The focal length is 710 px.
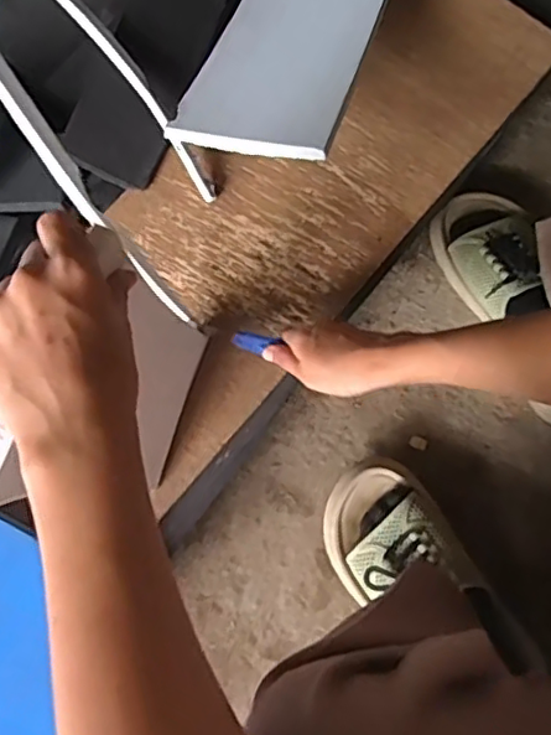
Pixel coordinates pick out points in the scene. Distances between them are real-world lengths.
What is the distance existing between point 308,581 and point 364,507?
3.47 inches

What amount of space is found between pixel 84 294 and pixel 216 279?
1.026 feet

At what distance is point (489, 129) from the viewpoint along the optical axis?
63.0cm

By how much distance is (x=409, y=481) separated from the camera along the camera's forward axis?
636 mm

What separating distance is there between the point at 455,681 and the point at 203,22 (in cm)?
62.6

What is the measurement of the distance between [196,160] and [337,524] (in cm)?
34.9

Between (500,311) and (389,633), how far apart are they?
324 mm

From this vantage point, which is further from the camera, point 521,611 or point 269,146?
point 521,611

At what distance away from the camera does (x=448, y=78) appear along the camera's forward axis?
63.8 cm

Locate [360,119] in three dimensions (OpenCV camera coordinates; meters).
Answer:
(0.084, -0.237, 0.639)

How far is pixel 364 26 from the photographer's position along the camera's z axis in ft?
1.94

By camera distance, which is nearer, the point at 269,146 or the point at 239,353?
the point at 269,146

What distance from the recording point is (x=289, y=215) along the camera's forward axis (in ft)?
2.09

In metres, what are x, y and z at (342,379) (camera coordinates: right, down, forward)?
(0.052, 0.005, 0.513)

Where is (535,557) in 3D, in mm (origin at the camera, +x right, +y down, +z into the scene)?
(242, 168, 653)

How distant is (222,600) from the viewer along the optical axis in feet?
2.20

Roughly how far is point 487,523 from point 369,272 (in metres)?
0.26

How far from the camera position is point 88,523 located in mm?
286

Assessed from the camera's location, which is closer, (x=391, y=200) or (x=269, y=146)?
(x=269, y=146)

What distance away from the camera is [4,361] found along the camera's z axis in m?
0.33

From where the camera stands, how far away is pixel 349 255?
2.057ft
